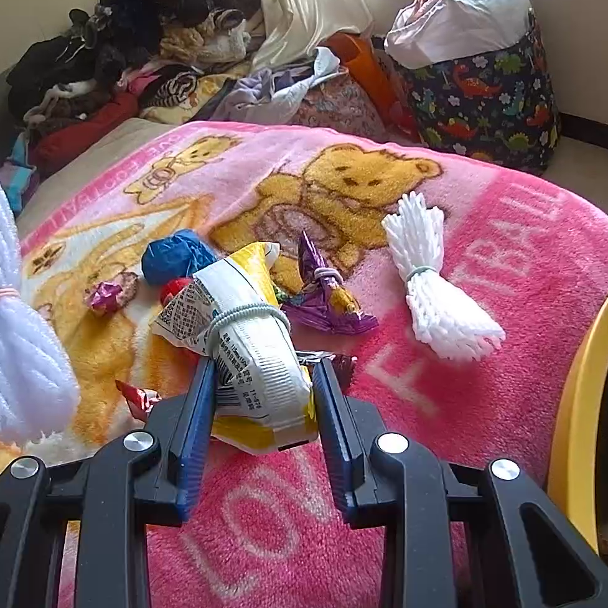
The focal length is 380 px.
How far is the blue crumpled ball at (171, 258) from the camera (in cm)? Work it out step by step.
Actual span ~ 6.8 cm
Edges: (142, 271), (206, 244)
Apparent span = sqrt((206 - 142)**2 + (271 - 244)**2) = 69 px
Distance from the camera = focal length * actual span / apparent span = 380 * 6.8 / 69 = 37.4 cm
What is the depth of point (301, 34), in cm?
140.8
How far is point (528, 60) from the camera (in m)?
0.74
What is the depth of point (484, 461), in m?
0.16
